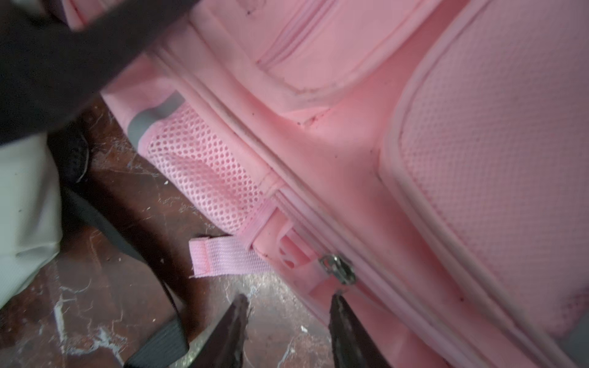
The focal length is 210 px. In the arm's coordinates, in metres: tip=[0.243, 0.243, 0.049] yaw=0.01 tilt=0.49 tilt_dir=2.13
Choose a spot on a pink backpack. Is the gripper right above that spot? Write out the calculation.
Pink backpack: pixel (373, 134)
Going straight down, the gripper lands at: (305, 265)
Gap right in the picture ≈ 0.035 m
Gap up in the picture ≈ 0.071 m
Picture right, in the arm's axes = (cos(yaw), sin(yaw)) = (cos(0.01), sin(0.01)) = (1.000, 0.010)
Picture up, in the arm's axes = (-sin(yaw), cos(yaw)) = (-0.010, 1.000)
Move = gap right × picture right + gap up × picture up = 0.035 × (1.000, 0.010) + 0.071 × (-0.010, 1.000) = (0.034, 0.071) m
Target = tip + move = (0.243, 0.243) + (0.034, 0.071) = (0.277, 0.314) m
Length of the move = √(0.034² + 0.071²) = 0.079 m
Lined up (within 0.02 m)? 0.079 ≥ 0.02, so no
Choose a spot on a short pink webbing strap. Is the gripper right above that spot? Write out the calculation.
Short pink webbing strap: pixel (224, 254)
Going straight down, the gripper lands at: (305, 265)
Gap right in the picture ≈ -0.059 m
Gap up in the picture ≈ 0.001 m
Picture right, in the arm's axes = (cos(yaw), sin(yaw)) = (cos(0.01), sin(0.01)) = (1.000, 0.010)
Picture up, in the arm's axes = (-sin(yaw), cos(yaw)) = (-0.010, 1.000)
Move = gap right × picture right + gap up × picture up = -0.059 × (1.000, 0.010) + 0.001 × (-0.010, 1.000) = (-0.059, 0.000) m
Target = tip + move = (0.243, 0.243) + (-0.059, 0.000) = (0.184, 0.243) m
Length of the move = √((-0.059)² + 0.000²) = 0.059 m
Lined up (within 0.02 m)? 0.059 ≥ 0.02, so no
